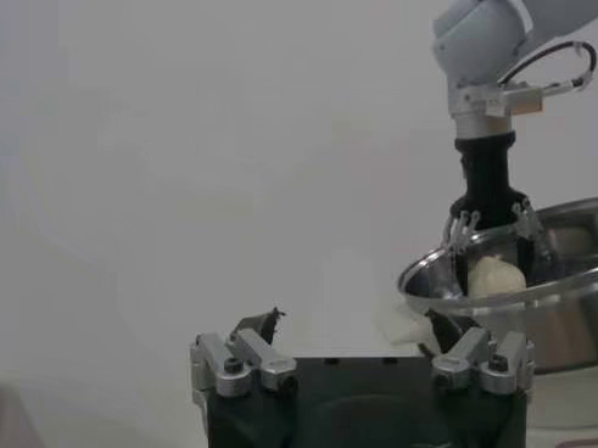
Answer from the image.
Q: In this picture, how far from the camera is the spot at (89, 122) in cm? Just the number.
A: 68.3
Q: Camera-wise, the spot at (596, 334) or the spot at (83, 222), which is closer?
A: spot at (596, 334)
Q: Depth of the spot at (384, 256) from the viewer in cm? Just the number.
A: 70.6
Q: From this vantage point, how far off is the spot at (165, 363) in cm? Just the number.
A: 71.7
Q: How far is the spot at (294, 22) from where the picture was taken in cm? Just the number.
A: 68.0
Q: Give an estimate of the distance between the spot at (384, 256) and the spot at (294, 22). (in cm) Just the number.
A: 43.0
